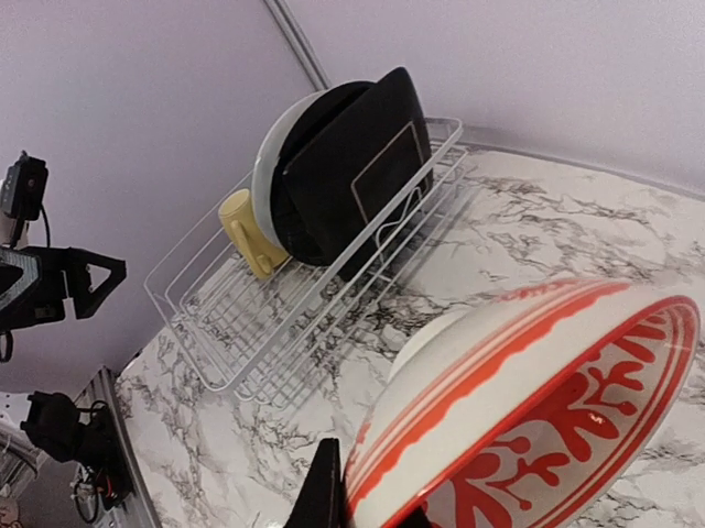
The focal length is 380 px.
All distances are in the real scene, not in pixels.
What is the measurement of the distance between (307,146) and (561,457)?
28.9cm

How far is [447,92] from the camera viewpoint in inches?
21.60

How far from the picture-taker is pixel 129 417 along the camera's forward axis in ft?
1.681

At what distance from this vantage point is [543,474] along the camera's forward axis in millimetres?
111

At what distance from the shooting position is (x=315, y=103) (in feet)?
1.104

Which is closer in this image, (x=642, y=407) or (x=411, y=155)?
(x=642, y=407)

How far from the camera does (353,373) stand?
0.400m

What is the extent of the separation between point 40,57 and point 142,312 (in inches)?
19.76

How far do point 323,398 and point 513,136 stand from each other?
0.457m

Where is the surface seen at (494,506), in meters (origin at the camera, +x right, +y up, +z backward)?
(0.055, -0.090, -0.112)

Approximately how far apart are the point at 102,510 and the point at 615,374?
629 millimetres

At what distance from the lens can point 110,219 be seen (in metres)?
0.578

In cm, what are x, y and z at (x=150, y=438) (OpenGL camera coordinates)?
(-28.1, -25.9, -46.5)

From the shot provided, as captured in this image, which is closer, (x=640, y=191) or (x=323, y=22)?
(x=640, y=191)

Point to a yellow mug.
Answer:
(248, 231)

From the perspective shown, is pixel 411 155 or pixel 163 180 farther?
pixel 163 180

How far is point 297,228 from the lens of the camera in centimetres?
37.1

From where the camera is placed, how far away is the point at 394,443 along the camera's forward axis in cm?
6.2
